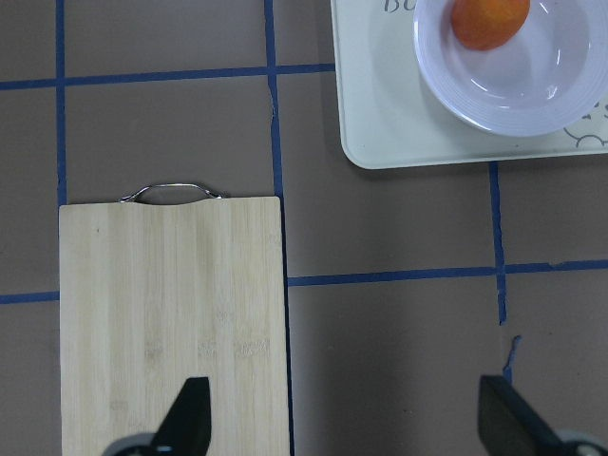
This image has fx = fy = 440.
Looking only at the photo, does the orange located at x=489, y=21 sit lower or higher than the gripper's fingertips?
higher
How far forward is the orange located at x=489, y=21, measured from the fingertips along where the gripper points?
about 0.305 m
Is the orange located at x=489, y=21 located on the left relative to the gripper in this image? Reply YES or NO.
NO
